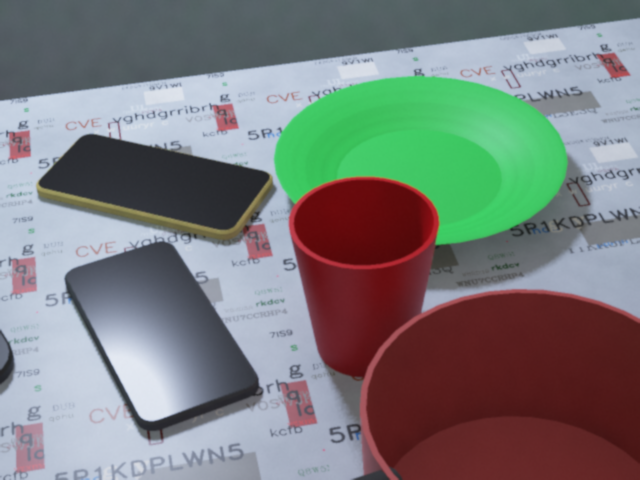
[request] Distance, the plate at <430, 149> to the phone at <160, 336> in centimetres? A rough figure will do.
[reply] Close to 27 cm.
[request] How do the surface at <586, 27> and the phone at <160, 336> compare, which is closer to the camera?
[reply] Going with the phone at <160, 336>.
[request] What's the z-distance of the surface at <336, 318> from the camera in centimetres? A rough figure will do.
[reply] Looks like 76 cm.
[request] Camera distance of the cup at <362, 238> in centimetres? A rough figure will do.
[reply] Estimated at 81 cm.
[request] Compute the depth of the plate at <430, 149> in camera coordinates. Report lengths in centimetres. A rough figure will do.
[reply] Roughly 97 cm from the viewpoint.
